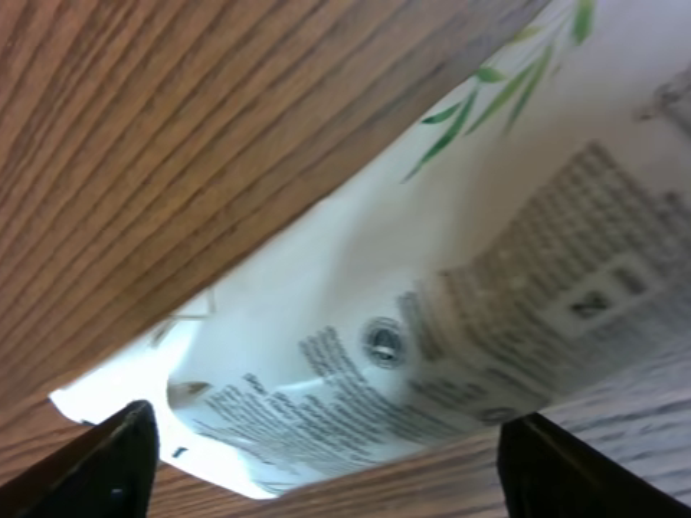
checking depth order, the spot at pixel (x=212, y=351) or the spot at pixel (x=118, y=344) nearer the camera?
The spot at pixel (x=212, y=351).
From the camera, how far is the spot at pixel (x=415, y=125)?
11.0 cm.
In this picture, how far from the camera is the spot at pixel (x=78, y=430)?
18.6 cm.
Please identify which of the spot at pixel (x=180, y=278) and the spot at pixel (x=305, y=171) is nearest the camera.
The spot at pixel (x=305, y=171).
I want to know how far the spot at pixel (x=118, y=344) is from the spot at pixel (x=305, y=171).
9.9 cm.
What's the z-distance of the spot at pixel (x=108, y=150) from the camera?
14.6 cm.
